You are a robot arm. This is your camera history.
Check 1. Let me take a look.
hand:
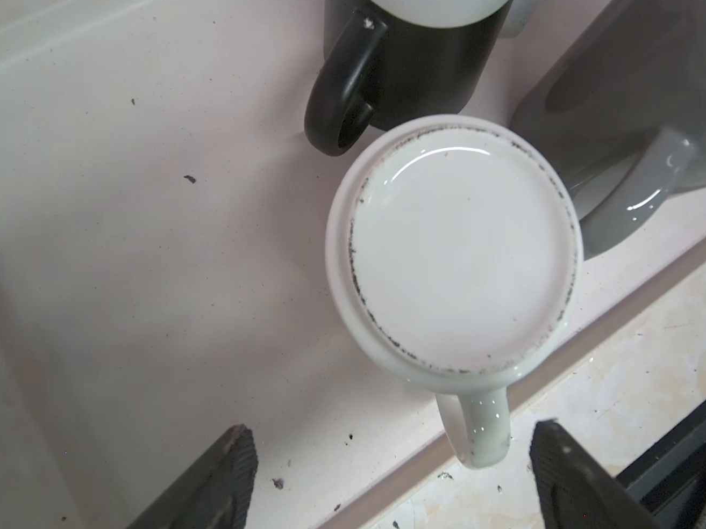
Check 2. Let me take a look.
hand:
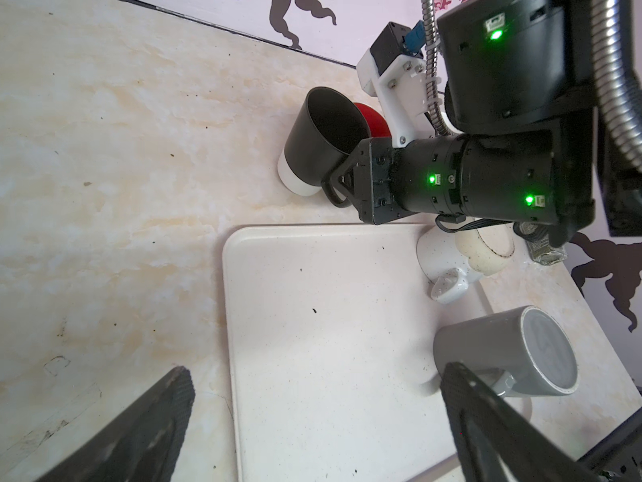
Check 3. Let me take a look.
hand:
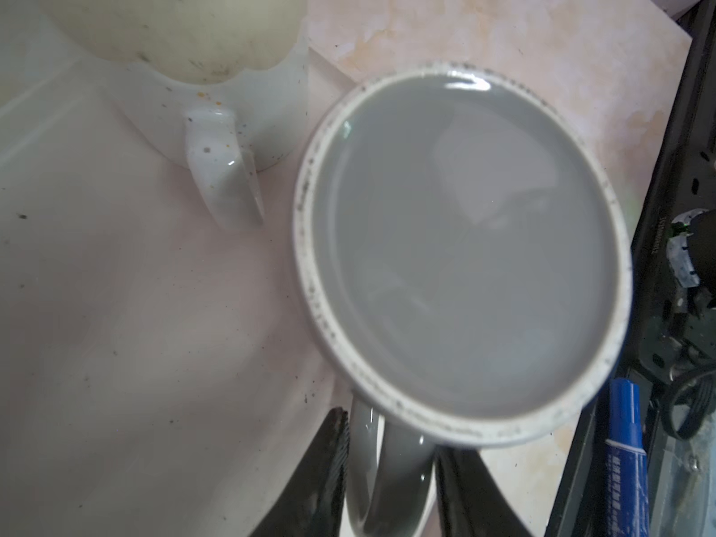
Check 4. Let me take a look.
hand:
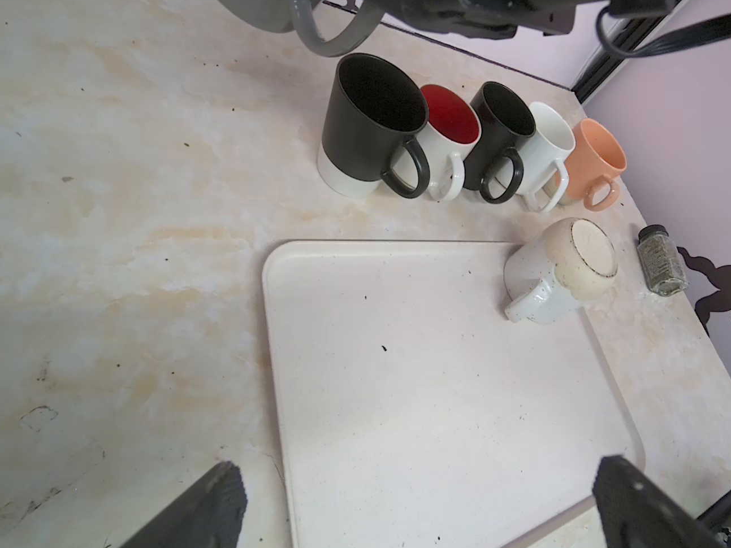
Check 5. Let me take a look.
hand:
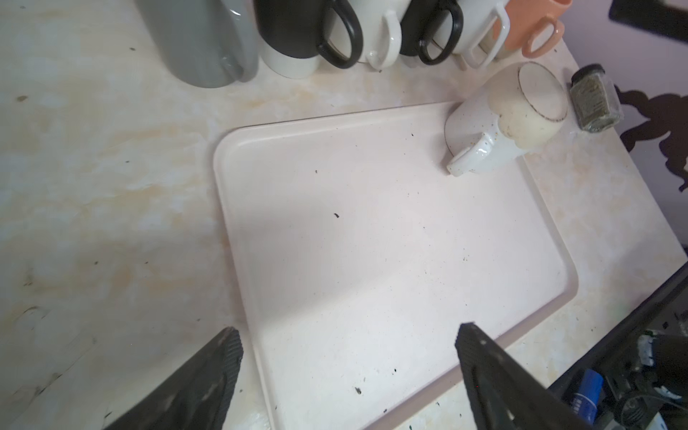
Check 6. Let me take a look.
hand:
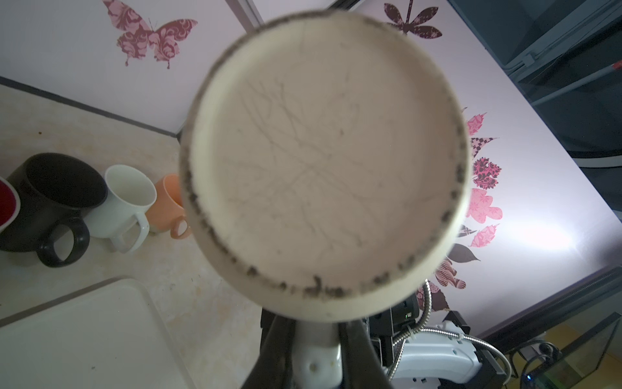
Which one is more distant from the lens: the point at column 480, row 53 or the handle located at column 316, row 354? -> the point at column 480, row 53
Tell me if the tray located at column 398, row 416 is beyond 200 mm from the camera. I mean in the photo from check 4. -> yes
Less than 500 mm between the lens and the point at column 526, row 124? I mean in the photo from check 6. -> no
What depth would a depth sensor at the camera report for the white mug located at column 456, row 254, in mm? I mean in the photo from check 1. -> around 103 mm
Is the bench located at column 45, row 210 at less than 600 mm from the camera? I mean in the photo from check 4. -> yes
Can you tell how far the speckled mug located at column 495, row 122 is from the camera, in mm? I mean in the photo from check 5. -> around 252 mm
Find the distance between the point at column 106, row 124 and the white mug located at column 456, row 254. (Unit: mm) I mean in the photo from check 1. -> around 183 mm
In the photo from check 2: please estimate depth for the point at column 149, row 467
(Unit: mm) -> around 81 mm
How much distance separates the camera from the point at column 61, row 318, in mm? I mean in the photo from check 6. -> around 271 mm
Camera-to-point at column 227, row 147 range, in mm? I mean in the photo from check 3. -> around 111 mm
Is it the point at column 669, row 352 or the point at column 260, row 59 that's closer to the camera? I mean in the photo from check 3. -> the point at column 260, row 59
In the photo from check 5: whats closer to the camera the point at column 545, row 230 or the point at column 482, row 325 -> the point at column 482, row 325
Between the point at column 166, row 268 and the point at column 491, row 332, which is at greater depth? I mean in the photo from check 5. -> the point at column 491, row 332
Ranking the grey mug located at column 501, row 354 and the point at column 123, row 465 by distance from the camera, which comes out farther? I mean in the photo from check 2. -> the grey mug located at column 501, row 354
